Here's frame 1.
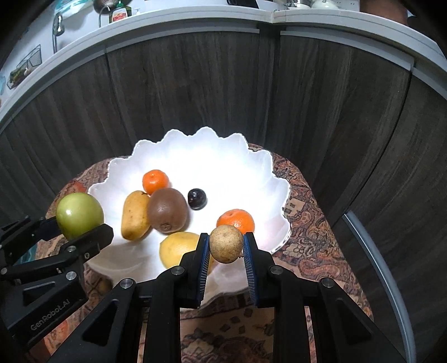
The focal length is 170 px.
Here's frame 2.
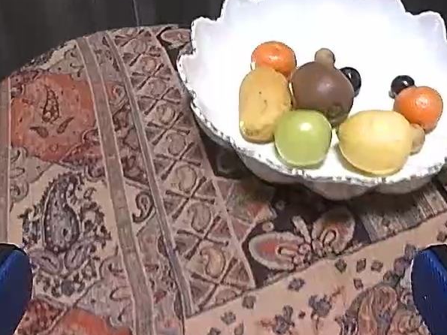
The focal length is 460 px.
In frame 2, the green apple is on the right.
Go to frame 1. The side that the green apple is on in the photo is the left.
